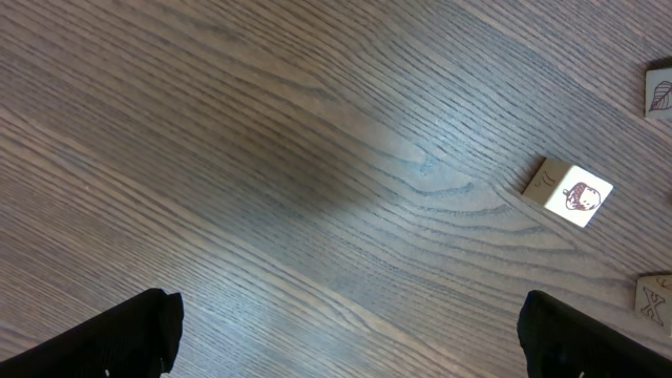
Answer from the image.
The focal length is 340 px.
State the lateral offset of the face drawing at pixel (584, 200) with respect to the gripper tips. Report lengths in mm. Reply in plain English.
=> Probably 151 millimetres right.
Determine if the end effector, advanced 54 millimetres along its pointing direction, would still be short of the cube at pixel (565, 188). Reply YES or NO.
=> YES
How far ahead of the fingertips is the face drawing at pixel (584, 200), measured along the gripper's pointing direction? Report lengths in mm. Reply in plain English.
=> 112 millimetres forward.
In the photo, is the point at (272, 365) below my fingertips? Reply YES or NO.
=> YES.
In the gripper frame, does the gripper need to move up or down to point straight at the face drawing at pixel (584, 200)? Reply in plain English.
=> The gripper should go down.
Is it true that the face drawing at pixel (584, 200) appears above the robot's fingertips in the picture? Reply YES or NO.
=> YES.
